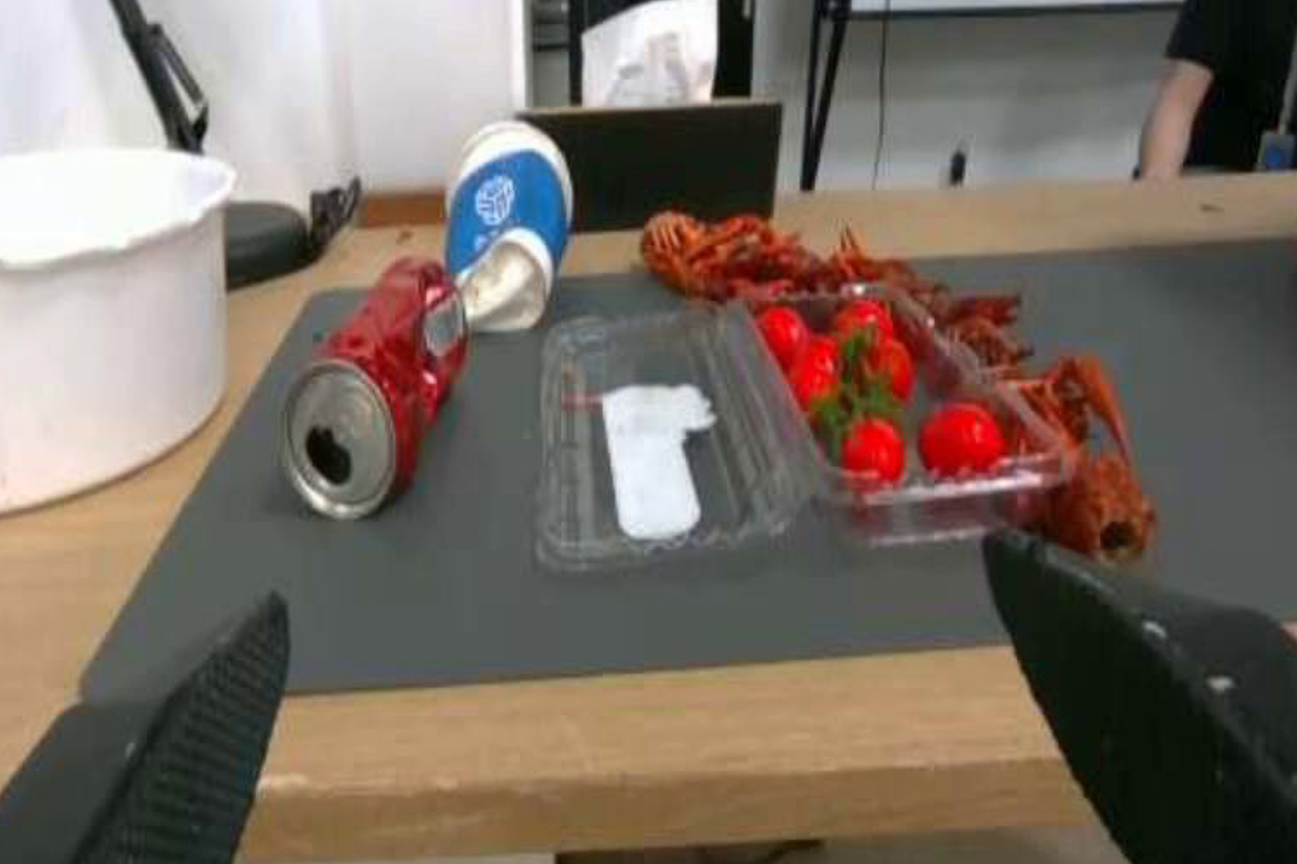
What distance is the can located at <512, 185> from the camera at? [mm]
571 millimeters
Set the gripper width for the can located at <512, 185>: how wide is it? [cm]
8.3 centimeters
